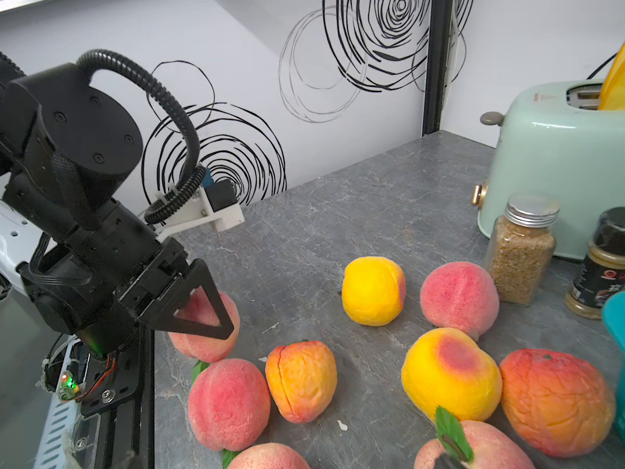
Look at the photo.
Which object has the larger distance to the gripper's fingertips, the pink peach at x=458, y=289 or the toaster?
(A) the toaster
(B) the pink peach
(A)

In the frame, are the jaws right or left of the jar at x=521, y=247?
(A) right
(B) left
(B)

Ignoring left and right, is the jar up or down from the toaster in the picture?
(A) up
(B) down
(B)

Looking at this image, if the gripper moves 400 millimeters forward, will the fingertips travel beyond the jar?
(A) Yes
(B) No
(A)

